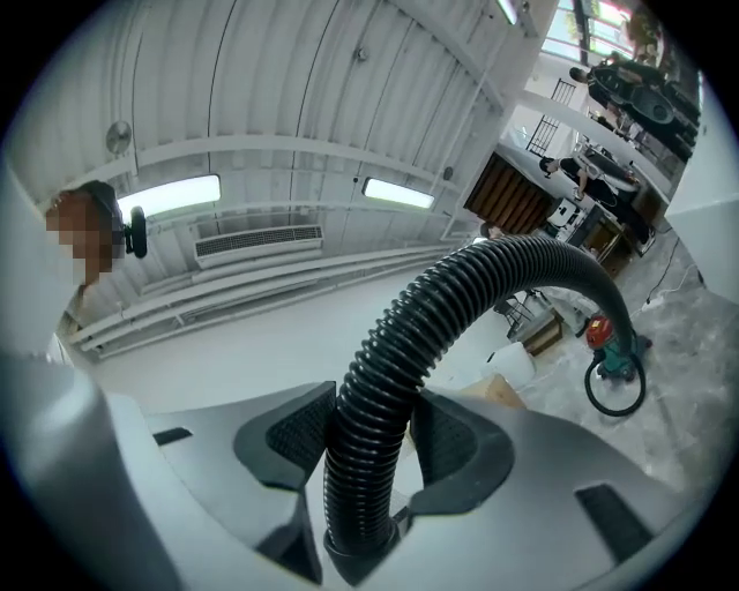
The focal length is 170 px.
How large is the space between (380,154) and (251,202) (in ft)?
4.80

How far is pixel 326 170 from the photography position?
1499 mm

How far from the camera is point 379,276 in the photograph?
297.0 cm

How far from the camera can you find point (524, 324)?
274.6cm

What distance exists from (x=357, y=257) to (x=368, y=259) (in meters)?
0.20

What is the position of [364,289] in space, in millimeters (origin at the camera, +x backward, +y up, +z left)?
(-2655, 131, 113)

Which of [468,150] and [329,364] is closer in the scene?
[329,364]

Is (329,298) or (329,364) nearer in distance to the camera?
(329,364)

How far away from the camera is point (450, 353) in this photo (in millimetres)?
2248

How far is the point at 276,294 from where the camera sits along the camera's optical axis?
203.3cm

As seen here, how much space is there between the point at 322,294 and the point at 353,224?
1.05 m

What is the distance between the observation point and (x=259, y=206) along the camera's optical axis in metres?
1.25

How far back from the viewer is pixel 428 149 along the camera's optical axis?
188.6 cm

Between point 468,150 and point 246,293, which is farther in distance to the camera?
point 468,150

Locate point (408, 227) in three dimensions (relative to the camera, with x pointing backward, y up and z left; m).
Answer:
(-2.952, 1.245, -0.649)

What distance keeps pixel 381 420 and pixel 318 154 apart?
195.8 cm

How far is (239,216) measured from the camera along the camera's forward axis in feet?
4.41

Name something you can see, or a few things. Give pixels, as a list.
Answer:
- hose (462, 299)
